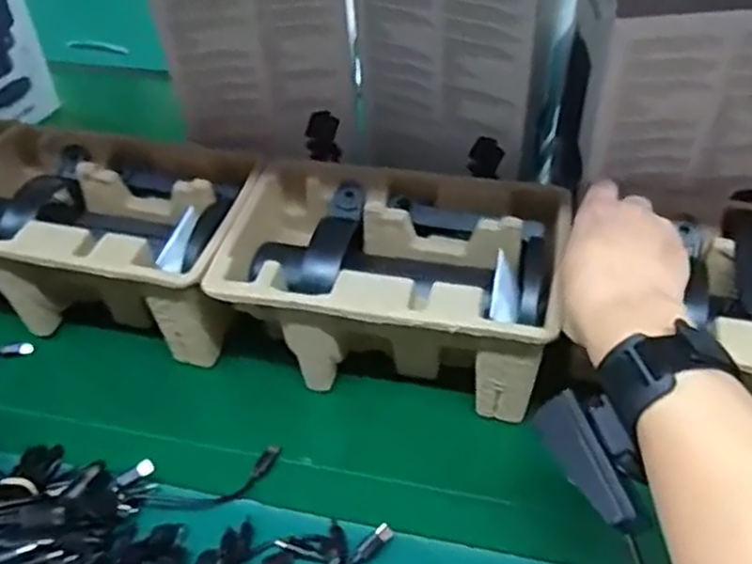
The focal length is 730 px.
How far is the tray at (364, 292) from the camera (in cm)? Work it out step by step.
Endpoints: (201, 283), (558, 335)
Real span ≈ 25.8 cm
Apparent span = √((558 − 201)² + (335 − 283)²) = 361 px
Depth = focal length × real span ÷ apparent span = 730 × 25.8 ÷ 361 = 52.2 cm
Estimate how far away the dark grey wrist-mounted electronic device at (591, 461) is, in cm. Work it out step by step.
Endpoints: (558, 394), (641, 531)
Real span ≈ 7.7 cm
Apparent span = √((641 − 558)² + (531 − 394)²) = 160 px
Depth = focal length × real span ÷ apparent span = 730 × 7.7 ÷ 160 = 35.1 cm
